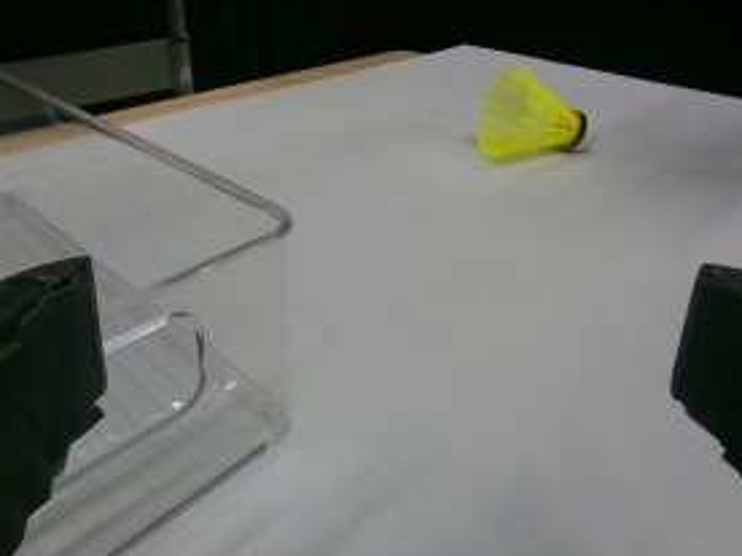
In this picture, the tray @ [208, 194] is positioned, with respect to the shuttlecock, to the left.
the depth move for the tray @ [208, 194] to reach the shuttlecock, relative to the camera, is farther
